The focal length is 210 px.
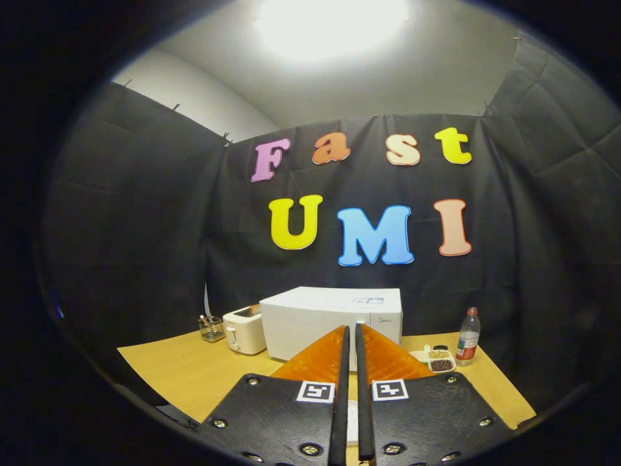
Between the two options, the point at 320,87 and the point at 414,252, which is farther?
the point at 320,87

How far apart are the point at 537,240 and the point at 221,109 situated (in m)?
2.914

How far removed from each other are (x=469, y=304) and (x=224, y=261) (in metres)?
1.338

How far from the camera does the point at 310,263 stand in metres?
1.039

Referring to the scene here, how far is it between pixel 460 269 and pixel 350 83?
2449mm

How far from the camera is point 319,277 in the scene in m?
1.005

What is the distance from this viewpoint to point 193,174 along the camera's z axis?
4.013 feet

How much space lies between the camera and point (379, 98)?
1977 mm

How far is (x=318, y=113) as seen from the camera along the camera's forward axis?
2.433m

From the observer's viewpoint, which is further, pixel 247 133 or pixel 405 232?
pixel 247 133

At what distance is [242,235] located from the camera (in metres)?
1.210

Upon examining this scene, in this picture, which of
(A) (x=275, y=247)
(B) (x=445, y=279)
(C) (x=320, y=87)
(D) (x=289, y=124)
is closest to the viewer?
(B) (x=445, y=279)

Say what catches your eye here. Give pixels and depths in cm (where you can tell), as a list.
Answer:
- small wire holder [211, 327]
- clear plastic bottle [468, 335]
- white toaster [244, 329]: 60.7 cm
- wooden table [192, 372]
- white microwave [321, 318]: 49.6 cm

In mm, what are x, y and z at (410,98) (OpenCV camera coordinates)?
(1066, -1899, 1840)

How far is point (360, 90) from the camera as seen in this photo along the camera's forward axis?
192.7 cm

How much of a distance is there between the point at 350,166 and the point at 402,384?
1.147 meters

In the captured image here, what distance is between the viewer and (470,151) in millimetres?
830

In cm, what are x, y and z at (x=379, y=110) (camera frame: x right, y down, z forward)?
(77.5, -181.3, 219.0)
